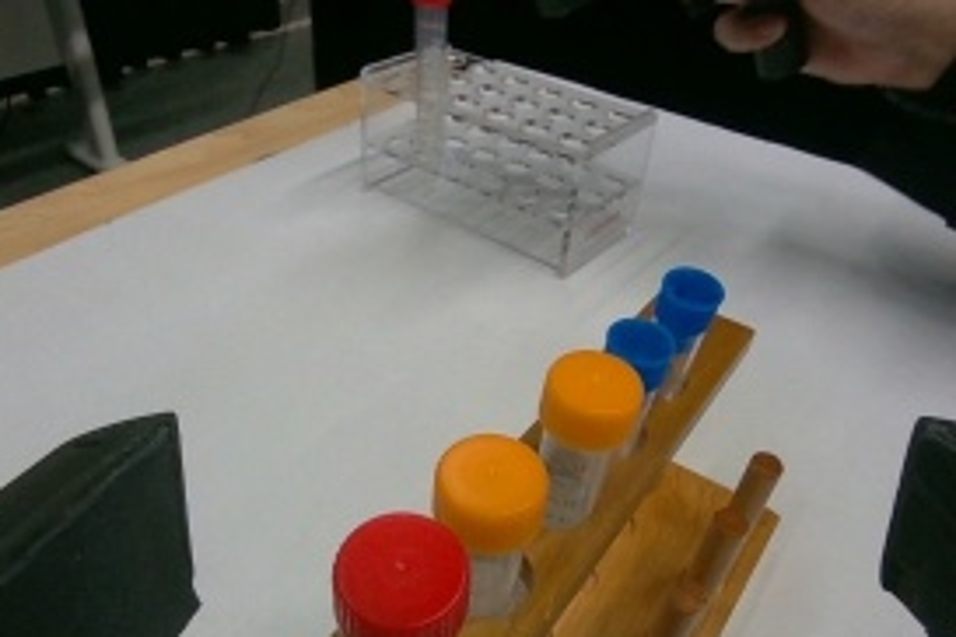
Could you figure out which of the orange cap seen at 488,470 and the orange-capped tube seen at 593,383 is farther away? Answer: The orange-capped tube
How wide does the hand have to open to take the orange cap seen at 488,470, in millimeters? Answer: 20 mm
How far should the jaws open to grab the orange-capped tube seen at 593,383, in millimeters? Answer: 18 mm
